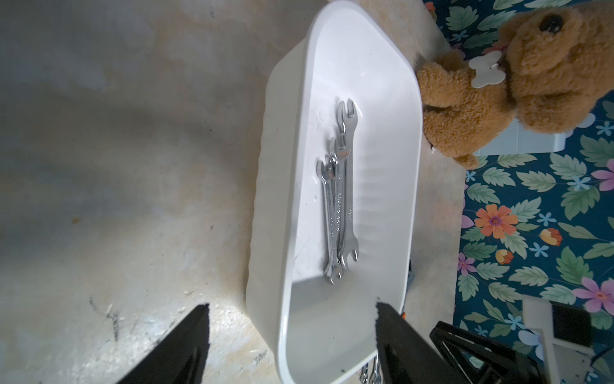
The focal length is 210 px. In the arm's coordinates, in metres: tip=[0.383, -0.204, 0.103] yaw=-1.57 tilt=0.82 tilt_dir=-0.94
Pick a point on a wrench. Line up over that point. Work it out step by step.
Wrench: pixel (333, 271)
Going straight down, the gripper lands at: (276, 297)
Offset right in the picture ≈ 0.116 m
Offset up in the picture ≈ -0.033 m (measured in the arm's xy plane; from this camera angle, the point appears above the landing spot)
Picture right, in the arm's axes = (cos(yaw), sin(yaw)) = (cos(-1.57), sin(-1.57)) = (0.001, -1.000)
Picture up, in the arm's axes = (-sin(yaw), cos(yaw)) = (1.000, 0.001)
Move = offset right × picture right + offset up × picture up = 0.116 × (0.001, -1.000) + (-0.033) × (1.000, 0.001) = (-0.033, -0.116) m
Goal = tip + move = (0.383, -0.204) + (-0.033, -0.116) = (0.350, -0.320) m
Length of the move = √((-0.033)² + (-0.116)²) = 0.121 m
Already lined up (within 0.02 m)? 0.121 ≥ 0.02, so no
